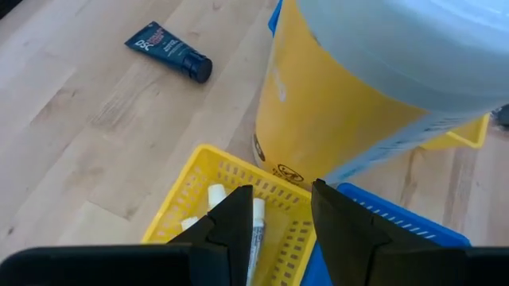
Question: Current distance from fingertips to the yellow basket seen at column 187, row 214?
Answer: about 14.3 cm

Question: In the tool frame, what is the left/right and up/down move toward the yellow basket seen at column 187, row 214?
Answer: 7.1 cm to the left, 7.9 cm down

